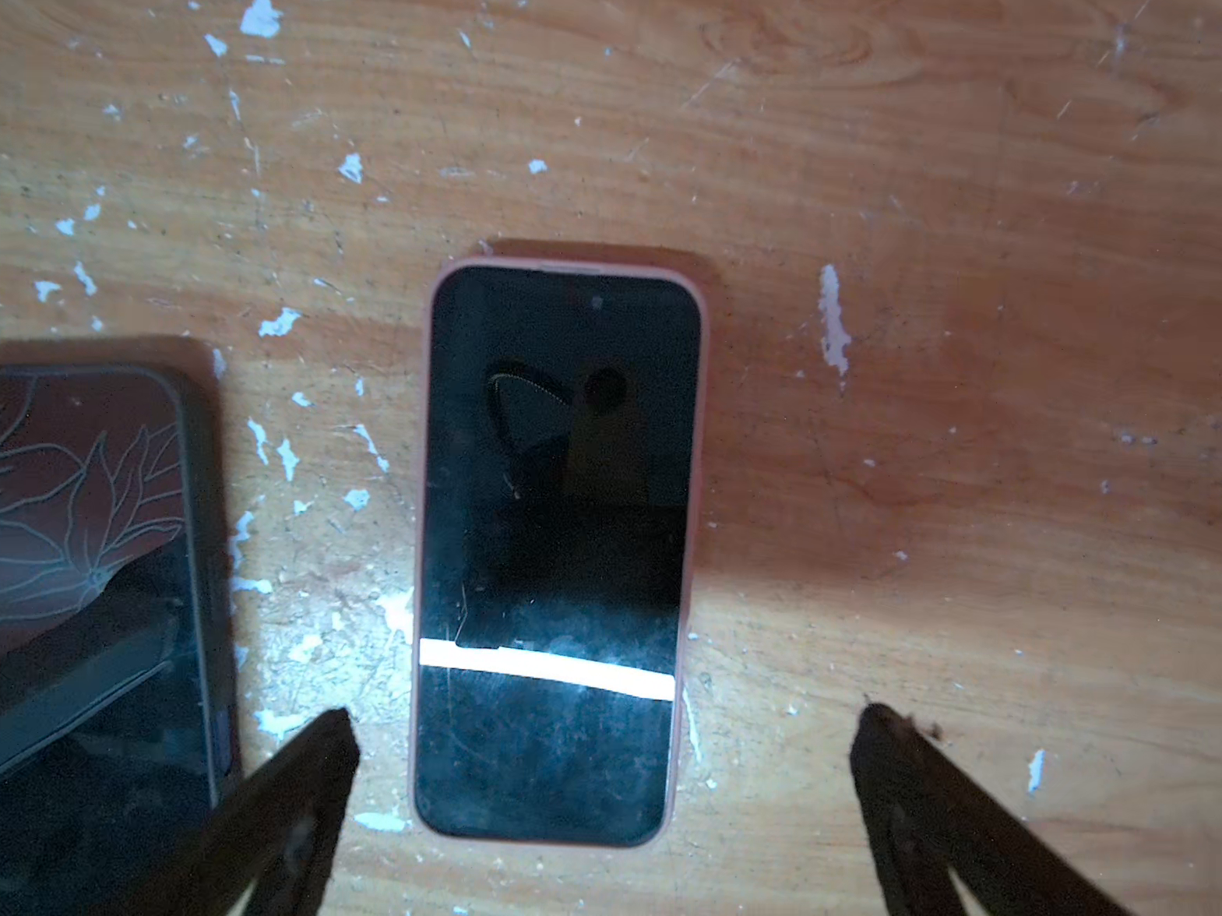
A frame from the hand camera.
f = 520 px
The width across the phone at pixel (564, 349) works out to 7.3cm.
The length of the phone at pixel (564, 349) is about 15.1cm.
